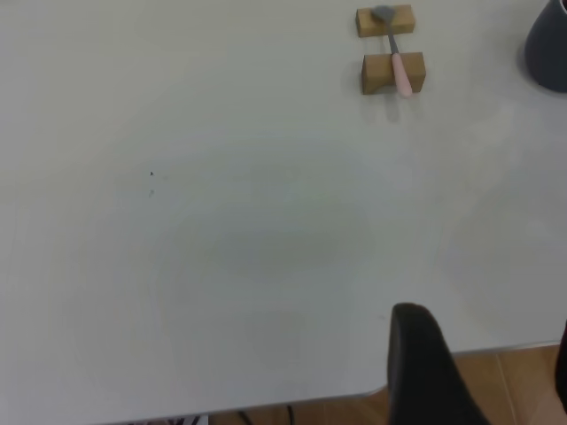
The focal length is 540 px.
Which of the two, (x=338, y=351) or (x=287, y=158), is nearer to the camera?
(x=338, y=351)

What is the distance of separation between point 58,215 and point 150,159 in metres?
0.105

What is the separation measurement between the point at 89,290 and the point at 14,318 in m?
0.069

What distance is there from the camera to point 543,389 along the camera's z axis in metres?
1.402

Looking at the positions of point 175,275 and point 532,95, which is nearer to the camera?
point 175,275

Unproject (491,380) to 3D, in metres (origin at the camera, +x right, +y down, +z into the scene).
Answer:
(0.522, 0.419, 1.419)

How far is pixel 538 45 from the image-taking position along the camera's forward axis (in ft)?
1.869

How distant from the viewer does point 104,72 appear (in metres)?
0.618

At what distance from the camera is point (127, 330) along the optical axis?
48.7cm

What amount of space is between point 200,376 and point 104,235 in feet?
0.558

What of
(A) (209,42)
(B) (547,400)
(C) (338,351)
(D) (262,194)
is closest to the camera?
(C) (338,351)

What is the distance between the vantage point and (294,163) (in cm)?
55.9

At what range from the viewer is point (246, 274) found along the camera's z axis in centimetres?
50.7

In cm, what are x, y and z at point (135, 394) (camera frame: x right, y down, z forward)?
(-13.1, 14.9, 46.3)

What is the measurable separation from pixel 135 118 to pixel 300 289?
0.866ft

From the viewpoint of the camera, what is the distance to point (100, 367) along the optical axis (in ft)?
1.553

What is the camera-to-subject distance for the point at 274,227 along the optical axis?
0.528 meters
